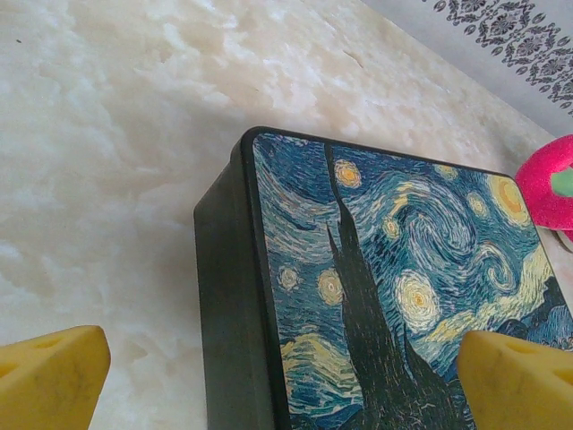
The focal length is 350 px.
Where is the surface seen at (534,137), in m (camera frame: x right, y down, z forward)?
(0.411, -0.131, 0.565)

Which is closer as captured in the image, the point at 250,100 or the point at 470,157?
the point at 250,100

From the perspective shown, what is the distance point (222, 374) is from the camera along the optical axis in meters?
0.174

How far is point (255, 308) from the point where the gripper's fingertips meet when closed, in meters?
0.047

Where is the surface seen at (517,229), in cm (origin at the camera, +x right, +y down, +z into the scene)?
(17.2, 0.9, 25.3)

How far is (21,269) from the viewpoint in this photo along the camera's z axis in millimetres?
173

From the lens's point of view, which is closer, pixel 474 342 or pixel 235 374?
pixel 474 342

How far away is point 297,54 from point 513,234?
24.5cm

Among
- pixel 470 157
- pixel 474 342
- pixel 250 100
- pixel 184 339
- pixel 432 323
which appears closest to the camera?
pixel 474 342

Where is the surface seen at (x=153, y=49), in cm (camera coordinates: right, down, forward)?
(-9.4, -12.5, 25.9)

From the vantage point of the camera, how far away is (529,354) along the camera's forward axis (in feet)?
0.250

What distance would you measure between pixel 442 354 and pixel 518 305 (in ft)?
0.279

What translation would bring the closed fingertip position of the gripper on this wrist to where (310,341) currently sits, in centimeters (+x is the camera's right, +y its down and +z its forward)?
(1.1, 1.5, 4.7)

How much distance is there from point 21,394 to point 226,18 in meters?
0.322

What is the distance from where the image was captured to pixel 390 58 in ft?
1.397

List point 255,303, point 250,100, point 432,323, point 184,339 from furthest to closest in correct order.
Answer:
point 250,100 → point 184,339 → point 432,323 → point 255,303

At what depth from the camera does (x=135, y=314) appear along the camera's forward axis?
0.625ft

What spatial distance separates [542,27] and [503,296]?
0.449m

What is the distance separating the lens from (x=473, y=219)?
0.753ft

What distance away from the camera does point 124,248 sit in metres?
0.200

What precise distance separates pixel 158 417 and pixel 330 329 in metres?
0.105

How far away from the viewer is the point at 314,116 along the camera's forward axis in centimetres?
32.0

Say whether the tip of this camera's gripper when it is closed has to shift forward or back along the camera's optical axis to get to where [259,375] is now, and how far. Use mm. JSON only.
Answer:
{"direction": "forward", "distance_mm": 40}

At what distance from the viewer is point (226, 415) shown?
0.167 meters

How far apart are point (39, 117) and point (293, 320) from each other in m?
0.187

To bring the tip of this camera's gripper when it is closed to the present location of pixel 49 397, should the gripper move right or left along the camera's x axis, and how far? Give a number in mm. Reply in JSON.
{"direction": "left", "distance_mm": 49}
